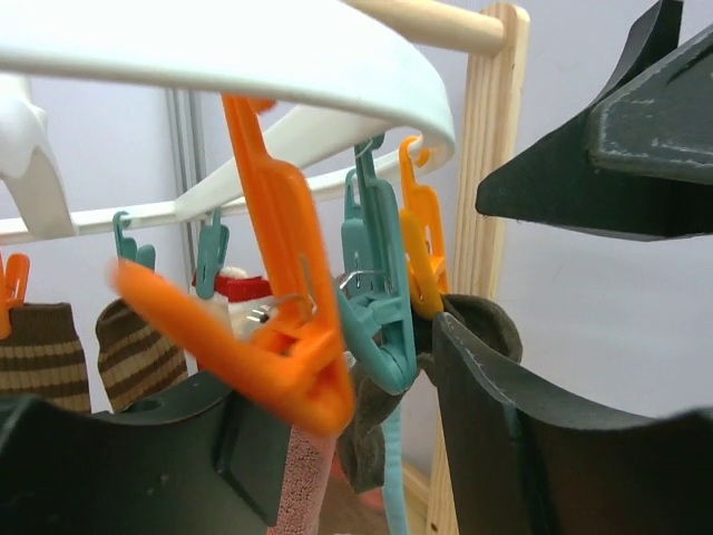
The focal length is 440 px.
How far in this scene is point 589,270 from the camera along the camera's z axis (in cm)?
43.3

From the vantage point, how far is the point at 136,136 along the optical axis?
560 mm

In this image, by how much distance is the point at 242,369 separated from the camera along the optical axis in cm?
8.1

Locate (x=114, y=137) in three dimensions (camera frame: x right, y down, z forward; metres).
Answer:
(-0.311, -0.164, 0.540)

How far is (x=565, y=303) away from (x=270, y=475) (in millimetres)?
420

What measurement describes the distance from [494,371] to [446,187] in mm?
380

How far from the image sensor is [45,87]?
0.489m

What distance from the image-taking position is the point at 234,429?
77mm

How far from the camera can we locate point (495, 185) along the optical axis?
16.3 cm

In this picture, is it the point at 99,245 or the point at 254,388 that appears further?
the point at 99,245

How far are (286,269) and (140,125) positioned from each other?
0.574 metres

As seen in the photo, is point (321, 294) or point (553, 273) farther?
point (553, 273)

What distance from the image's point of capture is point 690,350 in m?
0.410

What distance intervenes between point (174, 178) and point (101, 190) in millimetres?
102

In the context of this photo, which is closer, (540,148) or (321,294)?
(321,294)

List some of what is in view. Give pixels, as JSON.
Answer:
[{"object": "orange peg", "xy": [279, 323]}]

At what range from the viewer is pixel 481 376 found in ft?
0.296

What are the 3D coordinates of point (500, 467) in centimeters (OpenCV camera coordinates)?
(2.3, 3.3, 7.2)
